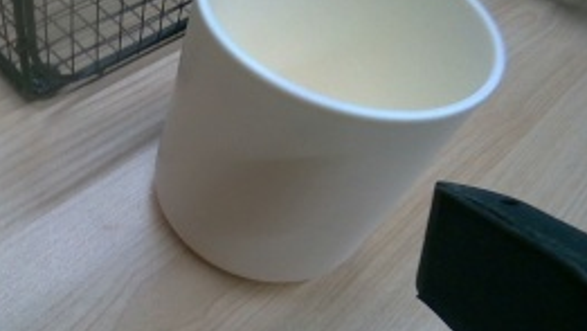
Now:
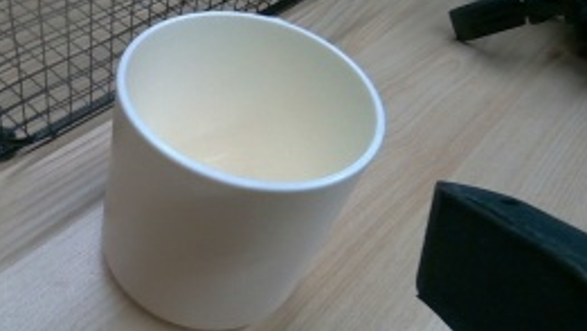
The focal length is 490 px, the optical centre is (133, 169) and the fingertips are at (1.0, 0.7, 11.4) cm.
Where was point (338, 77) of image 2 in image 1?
[448, 7]
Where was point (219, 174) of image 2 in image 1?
[319, 97]
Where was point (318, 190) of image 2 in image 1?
[430, 122]
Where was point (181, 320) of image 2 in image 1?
[238, 271]
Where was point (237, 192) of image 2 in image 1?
[337, 119]
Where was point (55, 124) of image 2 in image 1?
[102, 62]
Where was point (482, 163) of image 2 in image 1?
[561, 122]
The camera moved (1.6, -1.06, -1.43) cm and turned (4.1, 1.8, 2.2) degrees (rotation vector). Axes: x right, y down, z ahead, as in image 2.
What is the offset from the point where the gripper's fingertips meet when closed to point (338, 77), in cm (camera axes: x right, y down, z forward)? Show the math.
In image 1: (448, 7)
Lens distortion: small
Without the rotation = (448, 7) rotated by (-4.1, -1.8, -2.2) degrees = (415, 37)
Parallax in x = 415 - 338 = 77 px
Pixels from centre = 415 - 133 = 282 px
Depth = (focal length * move right - pixels from centre * move ahead) / parallax = (490 * 1.6 - 282 * (-1.43)) / 77 = (784 - (-403.26)) / 77 = 1187.26 / 77 = 15.4 cm
Right of the camera = (x - centre x) * depth / focal length = (338 - 133) * 15.4 / 490 = 6.4 cm
Down from the camera = (y - centre y) * depth / focal length = (77 - 169) * 15.4 / 490 = -2.9 cm
Offset = (right, down, depth) - fingertips = (6.4, -2.9, 15.4) - (1.0, 0.7, 11.4) = (5.4, -3.6, 4.0) cm
Between the fingers? no
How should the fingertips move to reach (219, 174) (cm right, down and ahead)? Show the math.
In image 1: (319, 97)
Lens distortion: small
Without the rotation = (319, 97) rotated by (-4.1, -1.8, -2.2) degrees = (298, 126)
Parallax in x = 298 - 219 = 79 px
Pixels from centre = 298 - 133 = 165 px
Depth = (focal length * move right - pixels from centre * move ahead) / parallax = (490 * 1.6 - 165 * (-1.43)) / 79 = (784 - (-235.95)) / 79 = 1019.95 / 79 = 12.9 cm
Right of the camera = (x - centre x) * depth / focal length = (219 - 133) * 12.9 / 490 = 2.3 cm
Down from the camera = (y - centre y) * depth / focal length = (174 - 169) * 12.9 / 490 = 0.1 cm
Offset = (right, down, depth) - fingertips = (2.3, 0.1, 12.9) - (1.0, 0.7, 11.4) = (1.3, -0.6, 1.5) cm
Between the fingers? no
